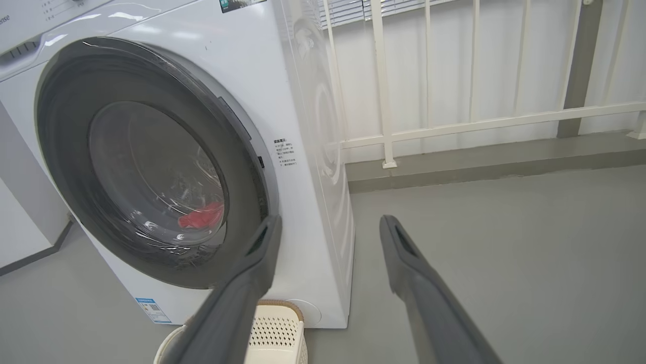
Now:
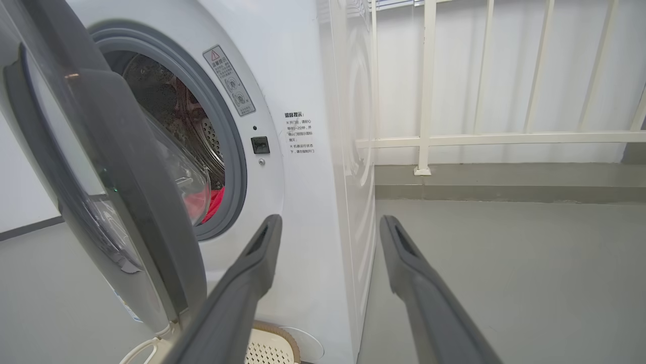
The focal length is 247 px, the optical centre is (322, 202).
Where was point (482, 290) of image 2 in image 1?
[444, 256]
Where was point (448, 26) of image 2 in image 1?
[396, 35]
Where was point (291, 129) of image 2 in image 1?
[279, 150]
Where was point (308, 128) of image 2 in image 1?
[290, 149]
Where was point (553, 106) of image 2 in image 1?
[493, 96]
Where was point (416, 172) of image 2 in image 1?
[384, 165]
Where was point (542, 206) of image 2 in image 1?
[492, 182]
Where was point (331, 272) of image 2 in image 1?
[319, 249]
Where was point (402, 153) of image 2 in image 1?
[372, 150]
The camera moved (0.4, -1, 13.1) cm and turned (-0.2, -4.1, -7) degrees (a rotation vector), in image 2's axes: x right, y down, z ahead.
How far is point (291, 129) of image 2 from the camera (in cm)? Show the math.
Match in image 1: (279, 150)
Lens distortion: small
Without the rotation = (279, 150) rotated by (0.2, 4.1, 7) degrees = (304, 146)
Parallax in y = 146 - 129 = 17 px
Pixels from centre = 146 - 202 = -56 px
Depth = (focal length * move down - pixels from centre * move ahead) / parallax = (247 * (-1) - (-56) * 13.1) / 17 = (-247 - (-733.6)) / 17 = 486.6 / 17 = 28.6 cm
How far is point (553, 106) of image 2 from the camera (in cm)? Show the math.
Match in image 1: (493, 96)
Lens distortion: too large to triangulate
Depth ≈ 104.2 cm
